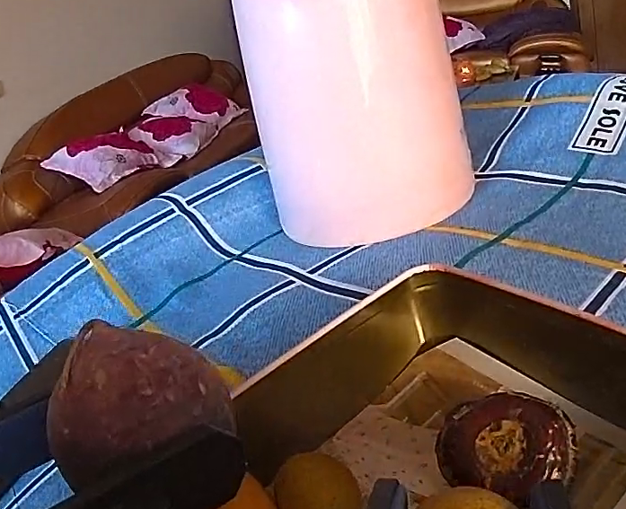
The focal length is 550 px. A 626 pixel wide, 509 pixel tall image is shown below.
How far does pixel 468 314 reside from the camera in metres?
0.198

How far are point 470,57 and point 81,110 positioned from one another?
2.094m

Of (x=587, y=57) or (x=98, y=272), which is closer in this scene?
(x=98, y=272)

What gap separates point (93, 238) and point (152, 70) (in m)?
3.020

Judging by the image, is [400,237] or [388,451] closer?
[388,451]

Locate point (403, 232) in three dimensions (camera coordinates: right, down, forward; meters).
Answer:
(0.055, -0.014, 0.333)

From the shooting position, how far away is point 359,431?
0.196 metres

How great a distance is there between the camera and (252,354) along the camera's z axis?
0.260 meters

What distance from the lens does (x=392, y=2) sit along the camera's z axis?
0.285 m

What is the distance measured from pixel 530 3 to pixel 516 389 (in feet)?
12.348

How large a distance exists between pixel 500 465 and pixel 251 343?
0.155 m

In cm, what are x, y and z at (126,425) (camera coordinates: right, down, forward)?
(-4.1, 3.4, 10.9)

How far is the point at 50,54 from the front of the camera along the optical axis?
273.2 centimetres

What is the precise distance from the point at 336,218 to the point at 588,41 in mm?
4142

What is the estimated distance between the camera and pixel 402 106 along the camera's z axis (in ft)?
1.014

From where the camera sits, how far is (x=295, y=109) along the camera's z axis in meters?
0.319

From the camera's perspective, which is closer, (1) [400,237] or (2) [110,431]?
(2) [110,431]

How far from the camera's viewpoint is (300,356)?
178mm

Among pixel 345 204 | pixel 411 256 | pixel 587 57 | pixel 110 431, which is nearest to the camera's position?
pixel 110 431

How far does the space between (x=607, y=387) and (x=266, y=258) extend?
243 mm

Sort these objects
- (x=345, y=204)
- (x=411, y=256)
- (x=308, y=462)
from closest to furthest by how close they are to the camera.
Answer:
(x=308, y=462) < (x=411, y=256) < (x=345, y=204)

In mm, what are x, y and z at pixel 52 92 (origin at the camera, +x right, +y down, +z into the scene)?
(-1491, -930, 2753)

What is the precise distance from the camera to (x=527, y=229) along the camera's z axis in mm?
294
